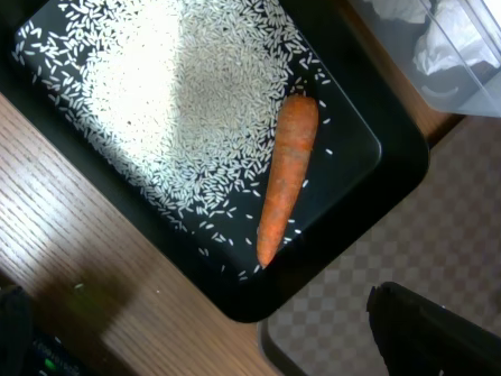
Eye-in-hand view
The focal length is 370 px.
Query: How far must the end effector move forward until its tips are level with the black tray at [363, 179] (cm)?
Result: 19.0 centimeters
Query: In the left-right direction, how far is the carrot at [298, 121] from the fingers (cm)?
Result: right: 6.9 centimeters
Query: Robot, how far forward along the gripper's axis is the carrot from your fingertips (cm)?
Result: 16.9 centimeters
Query: How far must the arm move sideways so the gripper is aligned with the black tray (cm)?
Result: right: 13.4 centimeters
